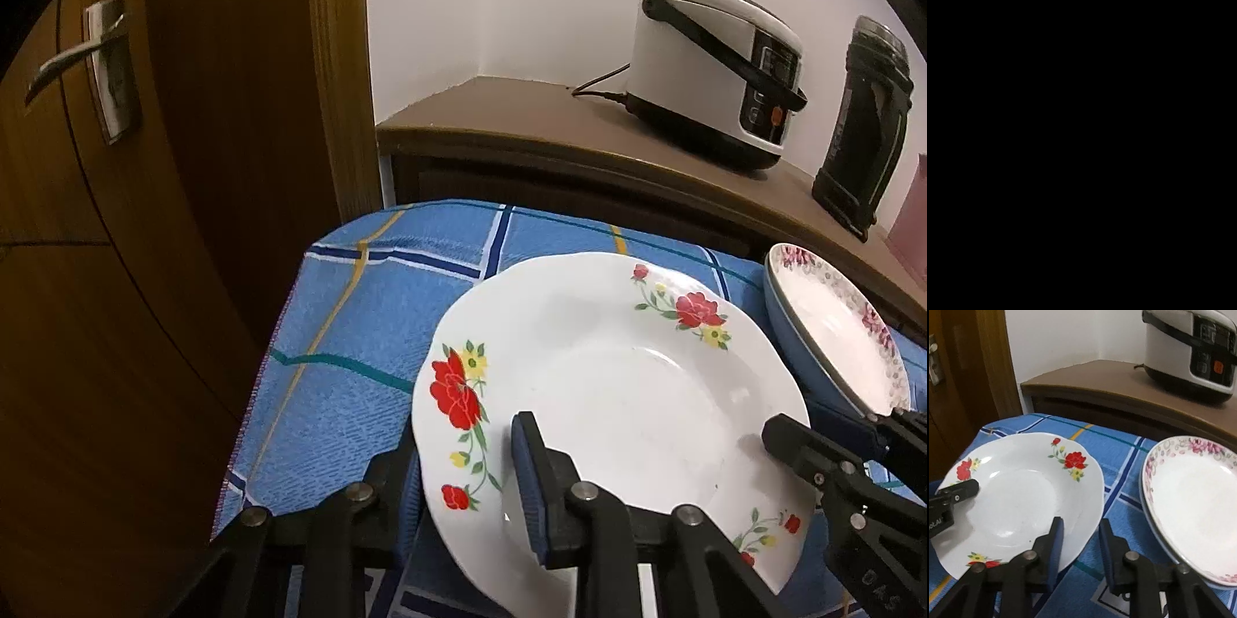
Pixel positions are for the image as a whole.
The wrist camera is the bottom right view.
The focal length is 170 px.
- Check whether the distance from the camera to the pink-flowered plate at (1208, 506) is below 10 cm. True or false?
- false
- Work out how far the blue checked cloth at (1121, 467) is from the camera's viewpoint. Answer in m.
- 0.190 m
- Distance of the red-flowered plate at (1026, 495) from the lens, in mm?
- 165 mm
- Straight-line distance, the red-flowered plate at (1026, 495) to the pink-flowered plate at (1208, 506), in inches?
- 7.7 in
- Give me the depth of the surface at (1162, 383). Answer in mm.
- 288 mm
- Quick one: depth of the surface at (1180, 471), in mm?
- 178 mm
